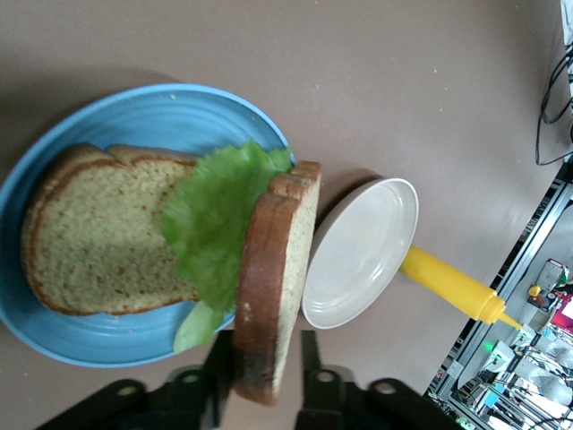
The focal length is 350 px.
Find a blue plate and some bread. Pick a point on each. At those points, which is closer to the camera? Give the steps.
Blue plate: at (180, 116), depth ≈ 20.8 cm
Bread: at (281, 224), depth ≈ 12.3 cm
Comparison: 12.3 < 20.8
Closer: bread
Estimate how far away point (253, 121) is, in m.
0.237
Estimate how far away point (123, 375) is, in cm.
28.1
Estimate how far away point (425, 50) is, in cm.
35.2
